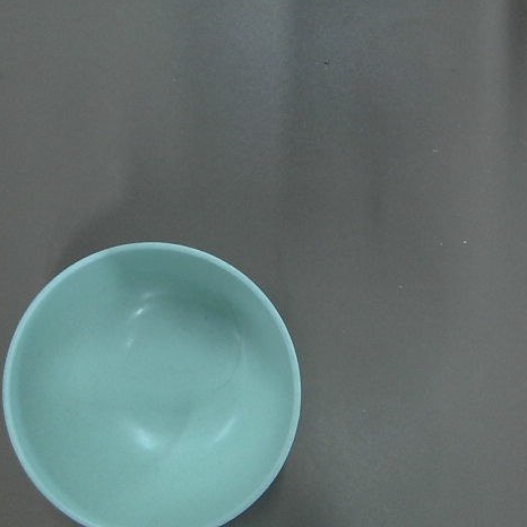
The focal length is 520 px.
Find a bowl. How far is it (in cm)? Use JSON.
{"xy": [152, 373], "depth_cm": 28.7}
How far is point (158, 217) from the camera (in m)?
0.293
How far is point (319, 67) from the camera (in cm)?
29.3
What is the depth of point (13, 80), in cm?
29.5
